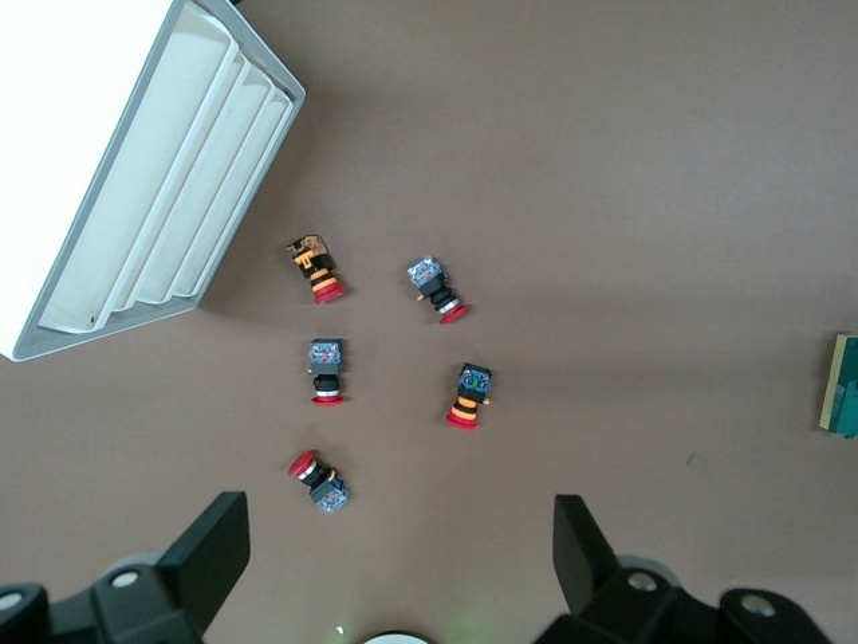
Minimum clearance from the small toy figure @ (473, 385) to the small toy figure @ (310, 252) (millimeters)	167
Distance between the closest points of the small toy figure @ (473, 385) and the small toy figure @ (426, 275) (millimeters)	58
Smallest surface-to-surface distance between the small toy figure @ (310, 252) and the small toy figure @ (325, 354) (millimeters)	43
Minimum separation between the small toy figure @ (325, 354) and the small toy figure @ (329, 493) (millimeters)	65
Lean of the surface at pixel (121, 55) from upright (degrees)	89
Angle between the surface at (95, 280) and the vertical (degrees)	5
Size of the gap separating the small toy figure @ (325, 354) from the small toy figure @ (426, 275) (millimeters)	107
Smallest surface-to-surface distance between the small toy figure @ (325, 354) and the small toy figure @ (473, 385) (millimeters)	129
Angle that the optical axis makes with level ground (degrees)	80
